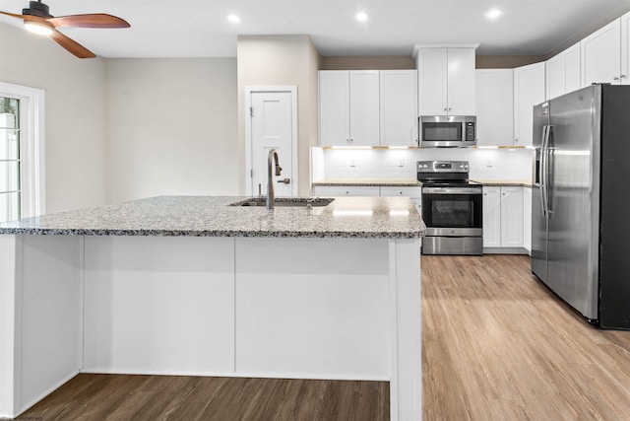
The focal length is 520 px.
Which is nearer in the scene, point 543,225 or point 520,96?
point 543,225

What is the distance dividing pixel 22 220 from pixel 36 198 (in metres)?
3.49

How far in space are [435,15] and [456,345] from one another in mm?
3181

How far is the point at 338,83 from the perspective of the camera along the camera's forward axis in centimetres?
625

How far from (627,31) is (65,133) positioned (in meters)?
5.68

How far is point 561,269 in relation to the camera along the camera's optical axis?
13.2ft

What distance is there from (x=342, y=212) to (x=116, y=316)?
1256 millimetres

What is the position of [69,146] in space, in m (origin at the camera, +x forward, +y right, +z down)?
(6.03, -2.87, -0.75)

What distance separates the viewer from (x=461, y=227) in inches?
238

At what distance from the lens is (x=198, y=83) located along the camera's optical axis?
6.65 m

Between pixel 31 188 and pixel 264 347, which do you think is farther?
pixel 31 188

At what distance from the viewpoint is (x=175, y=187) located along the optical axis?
680 centimetres

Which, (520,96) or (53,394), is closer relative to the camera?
(53,394)

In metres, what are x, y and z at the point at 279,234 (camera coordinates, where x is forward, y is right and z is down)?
(2.02, -0.14, 0.09)

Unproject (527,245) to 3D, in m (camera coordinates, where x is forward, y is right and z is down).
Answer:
(5.99, 2.46, 0.41)

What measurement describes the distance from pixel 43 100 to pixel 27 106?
0.66 feet

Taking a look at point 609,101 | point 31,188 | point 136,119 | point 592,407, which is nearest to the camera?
point 592,407

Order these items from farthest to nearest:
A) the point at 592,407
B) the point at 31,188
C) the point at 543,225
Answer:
the point at 31,188 → the point at 543,225 → the point at 592,407

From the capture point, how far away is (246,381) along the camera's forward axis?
2527 mm

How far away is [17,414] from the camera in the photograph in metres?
2.22

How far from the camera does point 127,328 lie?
102 inches

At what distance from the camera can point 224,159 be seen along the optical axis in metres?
6.70

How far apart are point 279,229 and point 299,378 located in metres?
0.88
